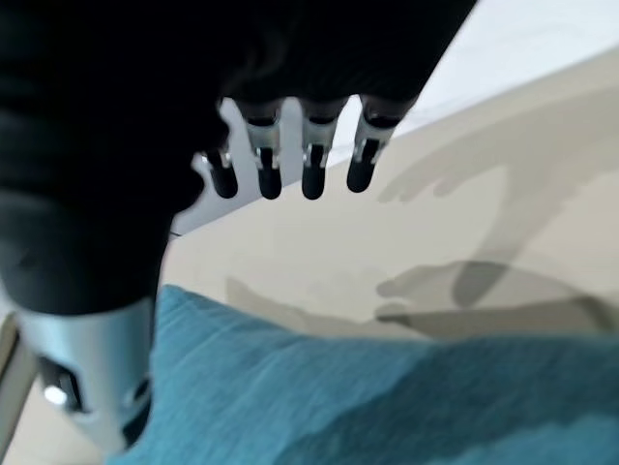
Which one is deeper in the image, the surface at (x=595, y=294) or the surface at (x=219, y=152)? Answer: The surface at (x=595, y=294)
If I'm looking through this camera, how far away is the surface at (x=222, y=348)? Answer: 16.6 cm
What's the range from the camera to the surface at (x=551, y=414)? Answer: 9.5 cm
What's the distance from my viewpoint to the surface at (x=223, y=442)? Answer: 13.3 cm
Which would the camera see as farther away: the surface at (x=455, y=352) or the surface at (x=232, y=368)? Answer: The surface at (x=232, y=368)
Checking: how far is the surface at (x=455, y=352) from the surface at (x=223, y=442)? Answer: 10.4 cm
